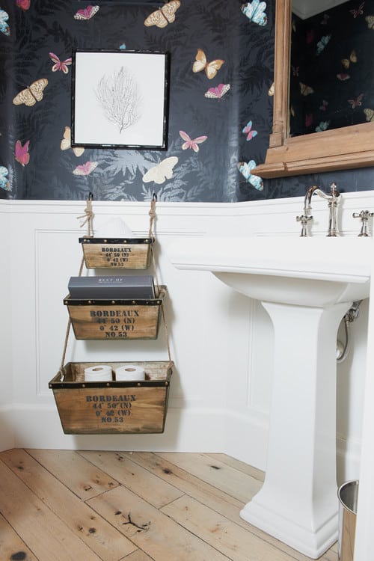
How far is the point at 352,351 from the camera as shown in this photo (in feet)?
4.71

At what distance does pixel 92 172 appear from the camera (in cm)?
174

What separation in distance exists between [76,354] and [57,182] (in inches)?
28.7

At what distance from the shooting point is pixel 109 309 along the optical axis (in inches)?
60.2

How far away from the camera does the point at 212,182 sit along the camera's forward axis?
1746mm

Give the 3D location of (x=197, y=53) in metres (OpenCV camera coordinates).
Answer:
(0.04, -0.92, 1.70)

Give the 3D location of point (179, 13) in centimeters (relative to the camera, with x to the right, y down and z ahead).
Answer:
(-3, -108, 168)

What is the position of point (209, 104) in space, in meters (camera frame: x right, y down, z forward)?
(0.09, -0.72, 1.72)

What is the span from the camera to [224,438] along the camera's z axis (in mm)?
1791

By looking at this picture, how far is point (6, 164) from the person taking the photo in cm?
175

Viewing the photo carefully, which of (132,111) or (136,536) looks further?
(132,111)

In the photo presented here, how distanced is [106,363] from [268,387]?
0.67 meters

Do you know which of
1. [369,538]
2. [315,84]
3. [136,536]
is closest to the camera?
[369,538]

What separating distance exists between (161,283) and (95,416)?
1.93 ft

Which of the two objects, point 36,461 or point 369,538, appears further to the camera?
point 36,461

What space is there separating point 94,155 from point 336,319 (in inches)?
45.4

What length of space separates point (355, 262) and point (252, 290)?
0.44 metres

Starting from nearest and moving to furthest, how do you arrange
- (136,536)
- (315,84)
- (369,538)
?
(369,538), (136,536), (315,84)

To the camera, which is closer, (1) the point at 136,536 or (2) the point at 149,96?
(1) the point at 136,536

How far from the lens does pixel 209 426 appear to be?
1.79 metres

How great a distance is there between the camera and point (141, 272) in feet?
5.81

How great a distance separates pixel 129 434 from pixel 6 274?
857 mm

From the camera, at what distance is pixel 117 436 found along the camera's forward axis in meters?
1.78
